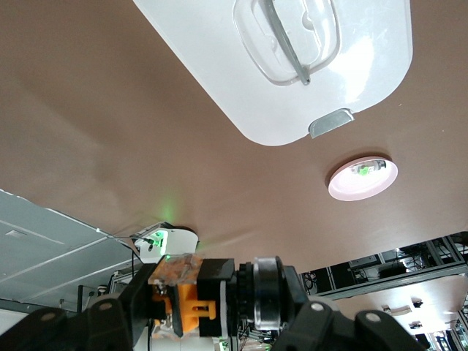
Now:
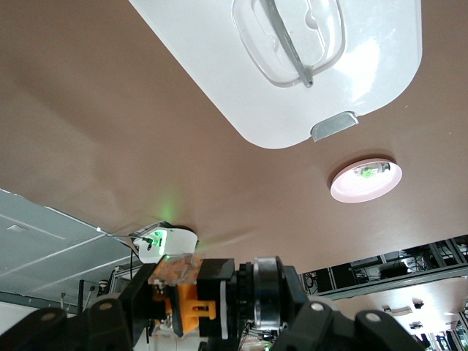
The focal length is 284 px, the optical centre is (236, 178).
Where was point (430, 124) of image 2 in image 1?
[423, 122]
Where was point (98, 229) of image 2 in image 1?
[99, 230]
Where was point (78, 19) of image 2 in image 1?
[83, 23]
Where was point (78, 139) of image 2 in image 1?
[81, 140]
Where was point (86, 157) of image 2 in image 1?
[89, 158]
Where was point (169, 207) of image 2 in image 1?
[170, 207]
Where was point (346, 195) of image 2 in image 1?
[343, 193]
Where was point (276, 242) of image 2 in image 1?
[275, 241]
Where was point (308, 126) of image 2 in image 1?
[306, 123]
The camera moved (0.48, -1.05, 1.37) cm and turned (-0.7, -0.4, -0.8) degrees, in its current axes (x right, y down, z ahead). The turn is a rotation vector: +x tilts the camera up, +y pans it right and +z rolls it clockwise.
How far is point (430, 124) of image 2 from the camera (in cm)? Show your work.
Same point in image 1: (423, 122)
Lens distortion: small
Without the rotation = (423, 122) rotated by (0.7, 0.4, 0.8) degrees = (427, 121)
Parallax in x = 427 − 430 = -3 px, too small to triangulate
Depth ≈ 61.6 cm
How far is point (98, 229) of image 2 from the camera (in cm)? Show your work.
Same point in image 1: (99, 230)
Lens distortion: small
Without the rotation = (99, 230) rotated by (0.7, 0.4, 0.8) degrees = (101, 224)
Parallax in y = 224 − 229 = -5 px, too small to triangulate
Depth ≈ 89.3 cm
